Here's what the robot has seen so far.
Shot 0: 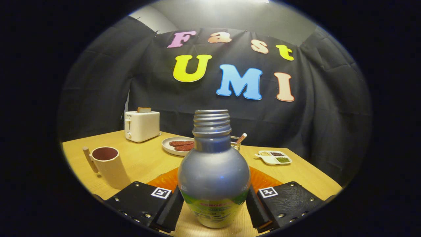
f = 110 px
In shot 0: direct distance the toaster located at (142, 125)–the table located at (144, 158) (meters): 0.205
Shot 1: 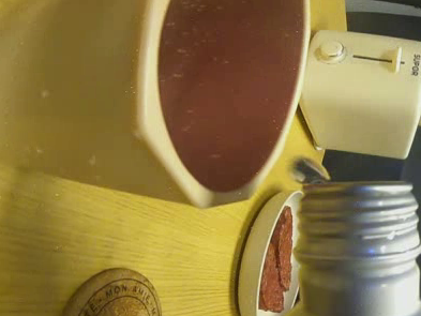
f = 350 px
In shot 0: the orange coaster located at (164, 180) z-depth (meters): 0.089
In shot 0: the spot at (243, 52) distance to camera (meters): 0.670
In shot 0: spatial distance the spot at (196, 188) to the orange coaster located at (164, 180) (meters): 0.047
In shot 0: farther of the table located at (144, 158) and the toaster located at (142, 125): toaster
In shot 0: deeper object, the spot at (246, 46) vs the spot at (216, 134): spot at (246, 46)
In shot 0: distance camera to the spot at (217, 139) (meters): 0.077
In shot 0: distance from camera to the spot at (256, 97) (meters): 0.683
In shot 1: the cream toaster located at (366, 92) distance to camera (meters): 0.358
